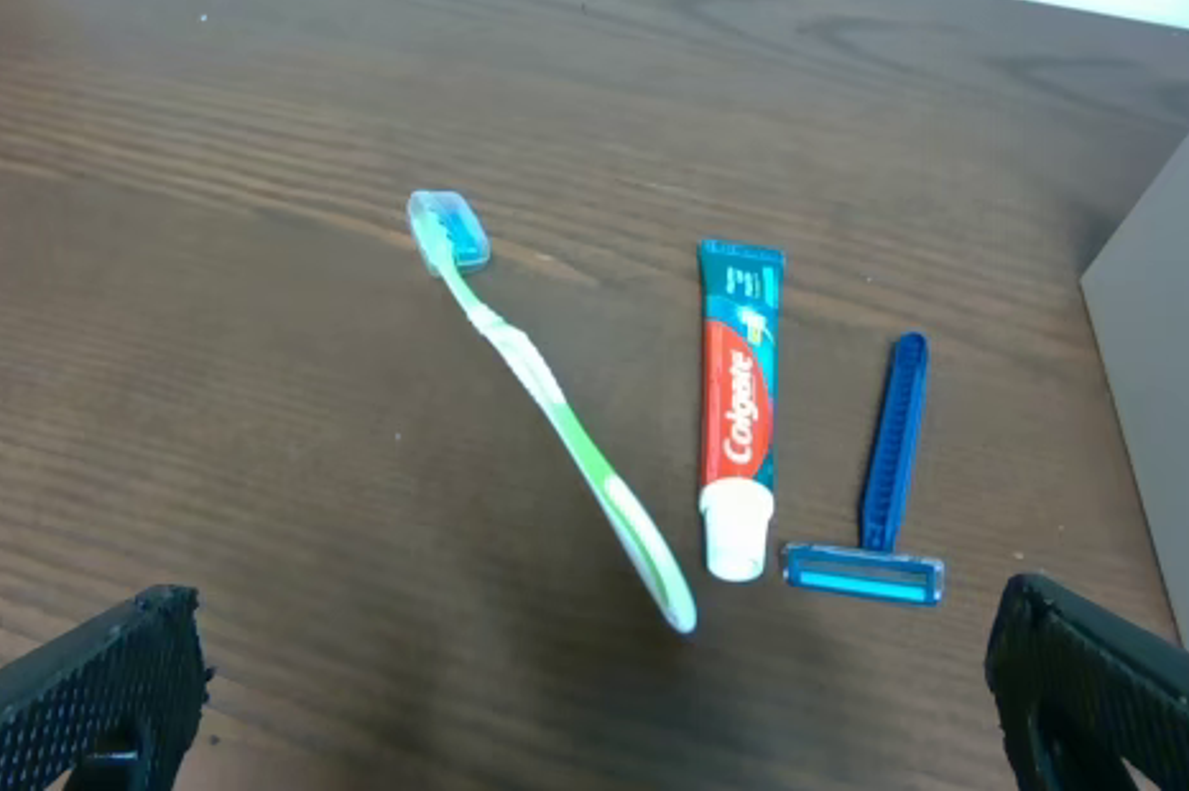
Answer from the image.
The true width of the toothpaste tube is 21 mm.
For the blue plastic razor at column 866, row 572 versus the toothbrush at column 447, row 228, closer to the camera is the blue plastic razor.
